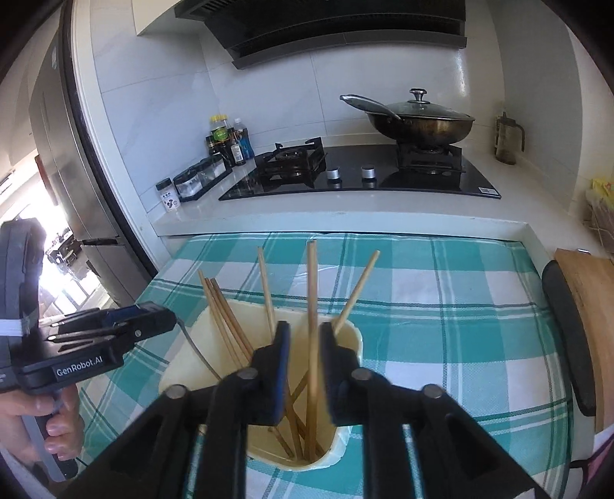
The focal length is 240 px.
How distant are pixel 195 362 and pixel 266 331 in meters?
0.080

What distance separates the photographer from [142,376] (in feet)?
0.999

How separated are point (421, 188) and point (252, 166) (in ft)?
2.152

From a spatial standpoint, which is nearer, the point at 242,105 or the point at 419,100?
the point at 419,100

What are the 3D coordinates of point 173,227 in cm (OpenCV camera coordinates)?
(-39.8, -11.8, 64.1)

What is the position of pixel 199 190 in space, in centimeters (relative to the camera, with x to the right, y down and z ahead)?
(-35.7, -25.8, 73.0)

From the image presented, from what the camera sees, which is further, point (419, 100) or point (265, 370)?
point (419, 100)

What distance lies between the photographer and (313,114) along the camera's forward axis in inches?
32.22

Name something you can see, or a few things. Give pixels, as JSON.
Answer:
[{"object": "wooden cutting board", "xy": [587, 307]}, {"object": "fridge", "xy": [68, 173]}]

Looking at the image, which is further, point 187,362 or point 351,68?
point 351,68

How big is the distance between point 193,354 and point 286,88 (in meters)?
0.983

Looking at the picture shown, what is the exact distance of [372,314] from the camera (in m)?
0.325

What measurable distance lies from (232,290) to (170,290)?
169 millimetres

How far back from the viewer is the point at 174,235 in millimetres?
671

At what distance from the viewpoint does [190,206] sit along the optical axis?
67.8cm

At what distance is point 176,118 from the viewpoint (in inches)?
26.45

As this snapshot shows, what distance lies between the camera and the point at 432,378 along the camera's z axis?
9.15 inches

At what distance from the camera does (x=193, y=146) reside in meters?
0.784
